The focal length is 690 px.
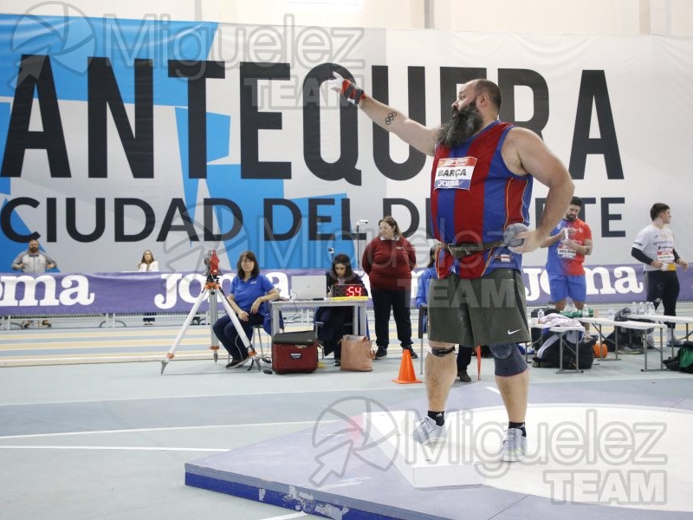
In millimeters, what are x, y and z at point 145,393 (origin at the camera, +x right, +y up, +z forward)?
(-1771, -1169, 6048)

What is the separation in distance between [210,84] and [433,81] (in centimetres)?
475

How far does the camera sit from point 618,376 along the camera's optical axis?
6.73 m

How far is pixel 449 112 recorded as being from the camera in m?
14.6

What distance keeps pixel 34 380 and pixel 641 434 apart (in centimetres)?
566

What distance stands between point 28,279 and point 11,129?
3423 millimetres

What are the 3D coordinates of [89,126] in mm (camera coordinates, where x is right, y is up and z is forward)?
(-5139, 2678, 13762)

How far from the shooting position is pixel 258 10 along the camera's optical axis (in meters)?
15.7

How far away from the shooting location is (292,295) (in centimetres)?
792

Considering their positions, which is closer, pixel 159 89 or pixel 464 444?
pixel 464 444

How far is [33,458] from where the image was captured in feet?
12.3

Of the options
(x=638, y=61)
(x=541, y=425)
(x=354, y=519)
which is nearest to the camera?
(x=354, y=519)

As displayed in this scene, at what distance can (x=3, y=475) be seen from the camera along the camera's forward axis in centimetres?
342

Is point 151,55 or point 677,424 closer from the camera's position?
point 677,424

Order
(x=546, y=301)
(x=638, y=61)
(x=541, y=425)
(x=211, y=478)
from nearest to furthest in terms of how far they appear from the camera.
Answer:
(x=211, y=478) < (x=541, y=425) < (x=546, y=301) < (x=638, y=61)

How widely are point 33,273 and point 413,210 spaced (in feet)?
24.7

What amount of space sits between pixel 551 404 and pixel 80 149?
39.0 ft

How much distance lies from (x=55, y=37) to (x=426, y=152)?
40.6ft

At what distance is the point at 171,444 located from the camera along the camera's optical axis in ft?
13.4

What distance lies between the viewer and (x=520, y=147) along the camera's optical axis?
3.08m

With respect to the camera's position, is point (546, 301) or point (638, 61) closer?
point (546, 301)

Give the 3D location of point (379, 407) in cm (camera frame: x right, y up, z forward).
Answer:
(25, -109, 506)

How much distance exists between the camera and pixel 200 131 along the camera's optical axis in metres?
14.2
